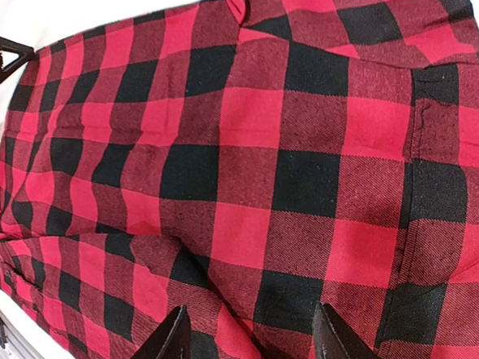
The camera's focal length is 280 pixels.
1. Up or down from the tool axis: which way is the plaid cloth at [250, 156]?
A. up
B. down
A. up
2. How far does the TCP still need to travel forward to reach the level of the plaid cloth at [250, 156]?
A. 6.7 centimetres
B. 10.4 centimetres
B. 10.4 centimetres
